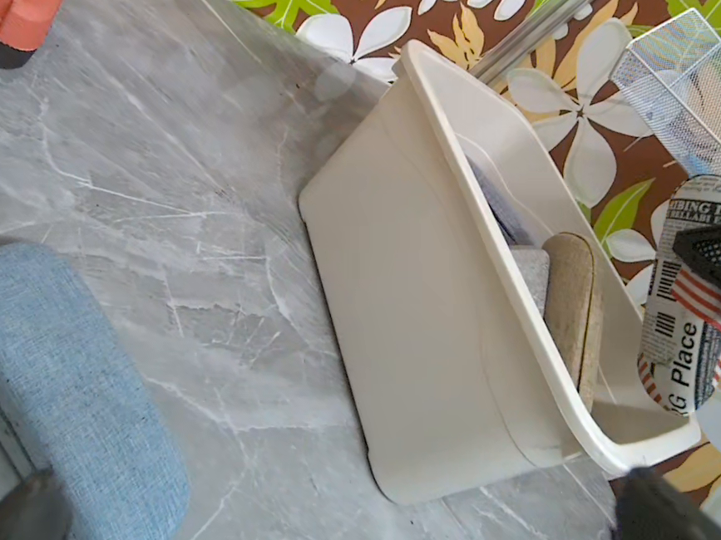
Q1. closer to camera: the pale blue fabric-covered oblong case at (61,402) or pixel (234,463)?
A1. pale blue fabric-covered oblong case at (61,402)

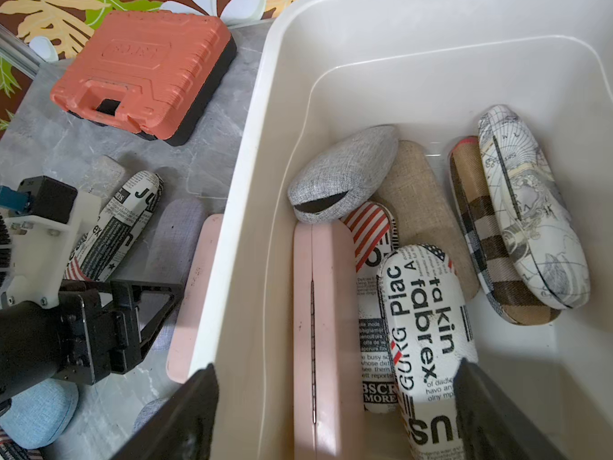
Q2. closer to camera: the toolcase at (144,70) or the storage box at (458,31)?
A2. storage box

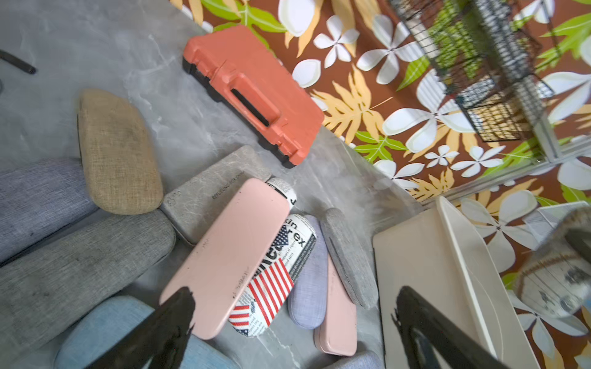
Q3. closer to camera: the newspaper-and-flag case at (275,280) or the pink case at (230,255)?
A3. pink case

